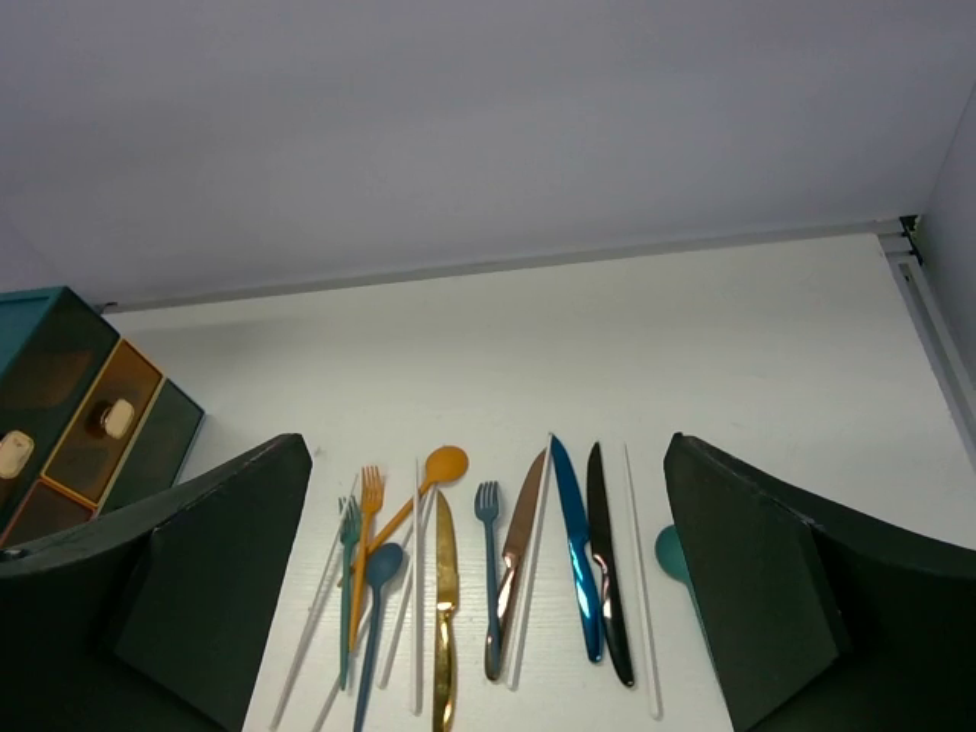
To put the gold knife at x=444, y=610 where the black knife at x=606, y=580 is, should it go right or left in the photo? right
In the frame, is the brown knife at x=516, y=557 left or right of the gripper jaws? right
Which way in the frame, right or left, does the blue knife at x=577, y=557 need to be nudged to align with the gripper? left
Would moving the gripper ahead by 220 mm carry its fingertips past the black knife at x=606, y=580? Yes.
